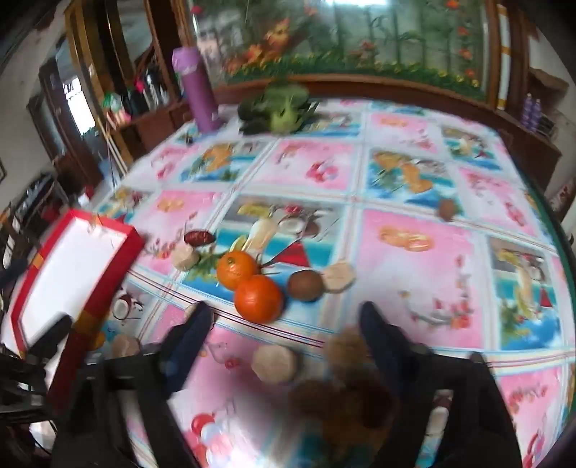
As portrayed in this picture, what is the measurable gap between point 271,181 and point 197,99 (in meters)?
0.320

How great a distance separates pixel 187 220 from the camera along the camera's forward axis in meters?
0.240

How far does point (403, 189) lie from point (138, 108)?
5.907 feet

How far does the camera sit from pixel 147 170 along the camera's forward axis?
363mm

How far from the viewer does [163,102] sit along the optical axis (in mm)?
1233

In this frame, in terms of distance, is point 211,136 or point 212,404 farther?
point 211,136

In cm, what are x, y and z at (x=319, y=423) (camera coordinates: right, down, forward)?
(2.1, 10.9, 10.0)

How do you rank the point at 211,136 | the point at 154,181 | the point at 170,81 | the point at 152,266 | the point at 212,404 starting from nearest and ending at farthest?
the point at 212,404 → the point at 152,266 → the point at 154,181 → the point at 211,136 → the point at 170,81

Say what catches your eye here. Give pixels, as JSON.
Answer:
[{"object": "red box", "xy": [68, 274]}]

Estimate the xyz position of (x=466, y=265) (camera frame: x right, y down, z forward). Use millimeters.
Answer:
(162, 20, 150)

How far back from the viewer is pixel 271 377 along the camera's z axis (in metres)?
0.104

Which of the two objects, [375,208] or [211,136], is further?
[211,136]

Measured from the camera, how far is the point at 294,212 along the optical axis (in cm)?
22.0

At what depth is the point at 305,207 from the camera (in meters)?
0.222

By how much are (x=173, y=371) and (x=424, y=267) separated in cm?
18.5

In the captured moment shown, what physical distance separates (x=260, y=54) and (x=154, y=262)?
1273 millimetres

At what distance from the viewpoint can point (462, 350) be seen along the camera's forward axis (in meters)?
0.108

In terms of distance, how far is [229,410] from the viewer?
0.111 meters
